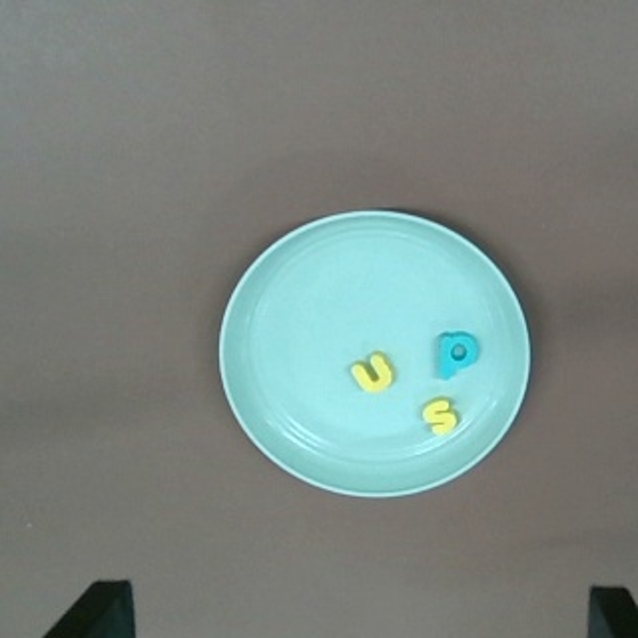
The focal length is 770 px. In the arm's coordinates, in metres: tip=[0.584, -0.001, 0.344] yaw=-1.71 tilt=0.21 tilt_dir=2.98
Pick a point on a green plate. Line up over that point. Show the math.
Green plate: at (308, 312)
Spot straight below the gripper: (398, 245)
Offset right in the image: about -0.060 m
Offset up in the image: about -0.044 m
Image right, in the arm's axes = (cos(yaw), sin(yaw)) = (cos(-1.71), sin(-1.71)) = (-0.139, -0.990)
Image up, in the arm's axes = (-sin(yaw), cos(yaw)) = (0.990, -0.139)
Move = offset right * image right + offset up * image up = -0.060 * (-0.139, -0.990) + (-0.044) * (0.990, -0.139) = (-0.035, 0.066) m
Goal = tip + move = (0.584, -0.001) + (-0.035, 0.066) = (0.549, 0.065) m
Distance to move = sqrt((-0.035)^2 + 0.066^2) = 0.075 m
Already lined up (within 0.02 m)? 0.075 >= 0.02, so no
